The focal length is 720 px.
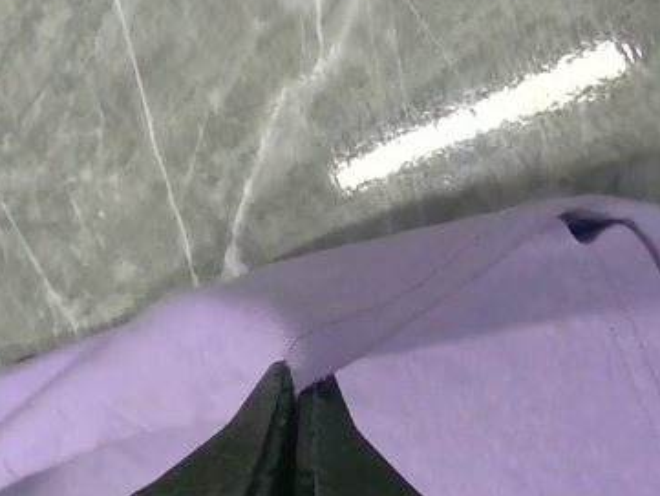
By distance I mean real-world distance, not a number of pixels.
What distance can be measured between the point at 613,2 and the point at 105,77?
20.9cm

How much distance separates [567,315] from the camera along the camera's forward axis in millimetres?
198

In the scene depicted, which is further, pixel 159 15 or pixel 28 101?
pixel 28 101

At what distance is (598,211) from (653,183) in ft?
0.049

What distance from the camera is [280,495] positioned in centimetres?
7.9

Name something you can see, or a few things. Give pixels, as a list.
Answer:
- hem (331,335)

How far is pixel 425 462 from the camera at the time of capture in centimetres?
24.3

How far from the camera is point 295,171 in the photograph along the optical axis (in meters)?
0.258

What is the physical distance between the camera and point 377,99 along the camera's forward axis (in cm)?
22.8

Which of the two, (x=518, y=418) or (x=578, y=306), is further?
(x=518, y=418)

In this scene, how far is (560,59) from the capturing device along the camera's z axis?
0.190 meters

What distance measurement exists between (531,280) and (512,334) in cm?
1.8

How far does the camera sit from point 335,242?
257mm

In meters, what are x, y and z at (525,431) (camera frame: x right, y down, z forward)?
(0.060, 0.056, 0.217)

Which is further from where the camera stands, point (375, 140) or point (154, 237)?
point (154, 237)

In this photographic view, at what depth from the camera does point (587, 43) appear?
0.184 m

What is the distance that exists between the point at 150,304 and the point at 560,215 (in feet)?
0.695

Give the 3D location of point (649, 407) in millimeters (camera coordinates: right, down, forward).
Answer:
(88, 44, 194)
